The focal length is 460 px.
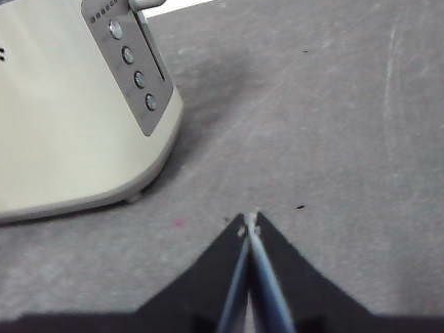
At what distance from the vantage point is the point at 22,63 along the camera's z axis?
0.298 meters

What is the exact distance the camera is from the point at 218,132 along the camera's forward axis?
0.423 metres

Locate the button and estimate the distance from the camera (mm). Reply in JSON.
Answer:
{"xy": [115, 29], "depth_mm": 336}

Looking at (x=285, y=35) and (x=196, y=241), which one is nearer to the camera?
(x=196, y=241)

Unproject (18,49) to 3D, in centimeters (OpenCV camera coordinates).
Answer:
(-12.6, -7.3, 29.3)

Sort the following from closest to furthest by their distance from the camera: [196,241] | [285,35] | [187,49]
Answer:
[196,241] < [285,35] < [187,49]

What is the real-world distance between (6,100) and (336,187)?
0.748ft

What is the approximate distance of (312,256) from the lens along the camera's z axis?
0.276m

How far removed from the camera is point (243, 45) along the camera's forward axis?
22.32 inches

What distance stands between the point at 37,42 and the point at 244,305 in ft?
0.791

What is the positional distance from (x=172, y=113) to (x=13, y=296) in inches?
7.20

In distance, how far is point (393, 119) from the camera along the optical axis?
0.351m

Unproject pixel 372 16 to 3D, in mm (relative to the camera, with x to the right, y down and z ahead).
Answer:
(172, -171, 510)

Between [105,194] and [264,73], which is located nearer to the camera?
[105,194]

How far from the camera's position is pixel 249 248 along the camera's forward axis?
11.1 centimetres

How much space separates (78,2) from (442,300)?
277mm

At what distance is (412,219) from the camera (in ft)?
0.890

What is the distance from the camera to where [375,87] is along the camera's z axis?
39.5 cm
